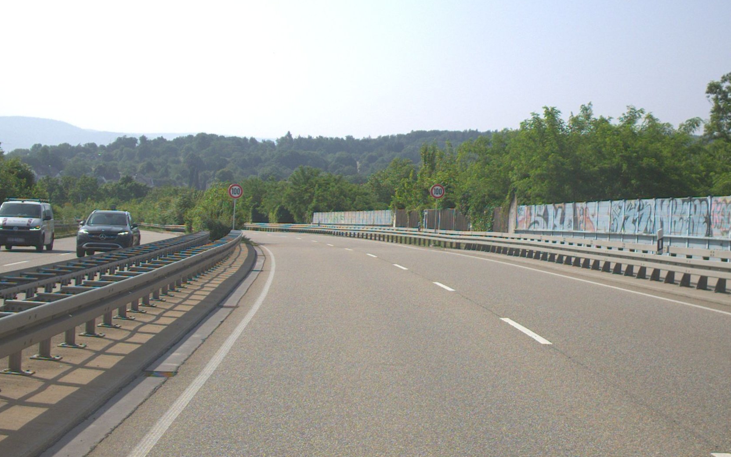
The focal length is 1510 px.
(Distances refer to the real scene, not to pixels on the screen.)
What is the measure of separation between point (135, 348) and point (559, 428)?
6.22 meters

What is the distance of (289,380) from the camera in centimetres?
1373

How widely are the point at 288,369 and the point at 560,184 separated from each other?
5041cm

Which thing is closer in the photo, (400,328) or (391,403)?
(391,403)

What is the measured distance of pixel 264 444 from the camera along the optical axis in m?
9.89

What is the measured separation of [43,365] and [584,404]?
4.87 metres

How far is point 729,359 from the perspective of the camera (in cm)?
1604

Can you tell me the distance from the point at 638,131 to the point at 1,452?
2346 inches

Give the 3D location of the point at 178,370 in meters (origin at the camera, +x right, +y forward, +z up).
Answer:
(-1.79, 14.41, -1.35)

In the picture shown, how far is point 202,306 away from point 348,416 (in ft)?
38.6

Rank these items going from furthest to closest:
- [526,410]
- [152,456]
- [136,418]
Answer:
[526,410]
[136,418]
[152,456]

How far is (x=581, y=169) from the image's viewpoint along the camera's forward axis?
2531 inches

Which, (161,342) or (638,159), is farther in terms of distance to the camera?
(638,159)

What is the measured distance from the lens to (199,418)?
11134 mm

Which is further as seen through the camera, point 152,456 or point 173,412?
point 173,412

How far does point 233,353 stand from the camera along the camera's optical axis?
16255 millimetres

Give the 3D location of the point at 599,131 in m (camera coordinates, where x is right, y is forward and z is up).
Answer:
(10.43, 67.00, 4.30)

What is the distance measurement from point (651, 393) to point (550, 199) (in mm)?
56728

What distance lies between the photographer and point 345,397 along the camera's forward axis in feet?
40.9

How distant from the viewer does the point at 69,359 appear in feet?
46.3

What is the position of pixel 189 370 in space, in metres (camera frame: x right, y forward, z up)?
(-1.68, 14.42, -1.35)

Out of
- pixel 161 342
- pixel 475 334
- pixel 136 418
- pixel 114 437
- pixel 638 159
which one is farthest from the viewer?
pixel 638 159

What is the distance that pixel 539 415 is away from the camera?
11495 mm
